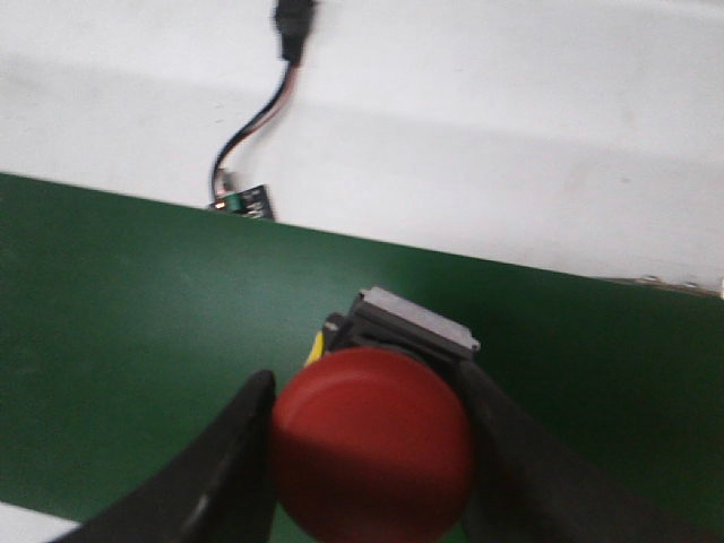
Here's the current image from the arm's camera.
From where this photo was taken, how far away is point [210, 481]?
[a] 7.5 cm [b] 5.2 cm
a
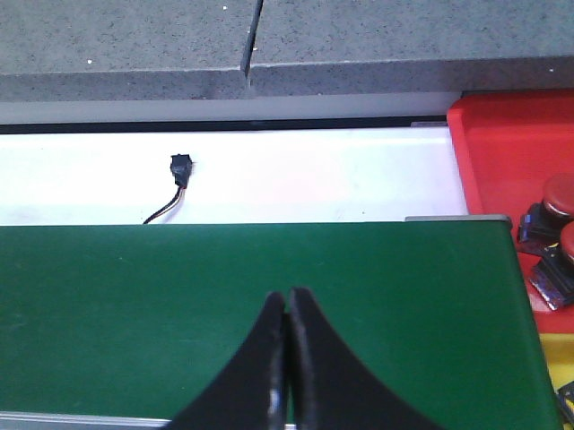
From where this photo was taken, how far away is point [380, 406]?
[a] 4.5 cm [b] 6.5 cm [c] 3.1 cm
b
